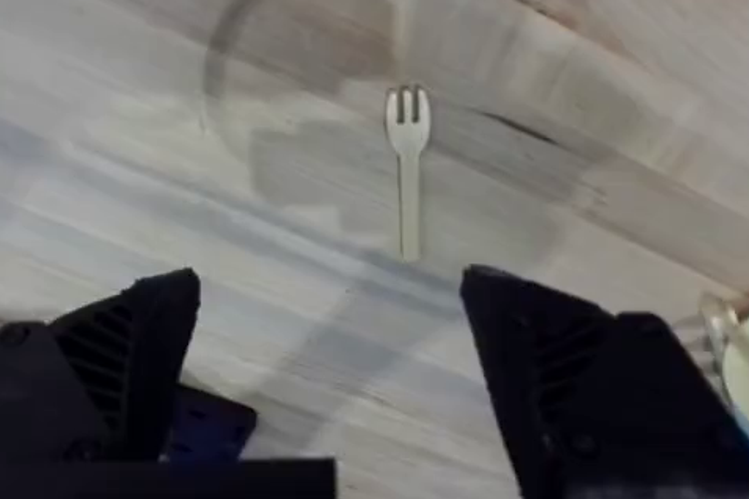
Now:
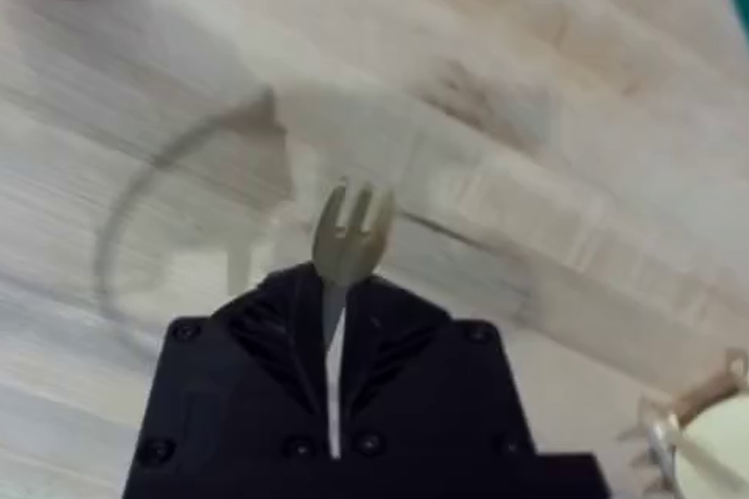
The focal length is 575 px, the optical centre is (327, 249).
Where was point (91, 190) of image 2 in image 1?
[200, 87]
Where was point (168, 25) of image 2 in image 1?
out of view
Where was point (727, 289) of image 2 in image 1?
out of view
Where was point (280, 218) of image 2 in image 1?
[367, 115]
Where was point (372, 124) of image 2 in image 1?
[462, 24]
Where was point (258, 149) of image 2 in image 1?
[349, 49]
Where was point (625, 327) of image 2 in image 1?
[699, 227]
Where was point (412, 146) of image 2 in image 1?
[500, 46]
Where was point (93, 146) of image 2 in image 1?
[201, 46]
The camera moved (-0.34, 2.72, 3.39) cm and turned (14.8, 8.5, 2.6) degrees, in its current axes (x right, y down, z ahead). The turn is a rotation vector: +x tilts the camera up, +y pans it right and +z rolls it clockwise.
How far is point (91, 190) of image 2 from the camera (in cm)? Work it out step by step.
Same point in image 1: (200, 87)
Lens distortion: small
With the camera's turn undone = (200, 87) rotated by (-14.8, -8.5, -2.6) degrees = (109, 244)
Parallax in y = 244 - 190 = 54 px
Pixels from centre = 244 - 249 = -5 px
Depth = (focal length · move down - pixels from centre · move ahead) / parallax = (575 · 2.72 - (-5) · 3.39) / 54 = (1564 - (-16.95)) / 54 = 1580.95 / 54 = 29.3 cm
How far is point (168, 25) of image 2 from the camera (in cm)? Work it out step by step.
Same point in image 1: out of view, so can't triangulate
Depth ≈ 28.3 cm
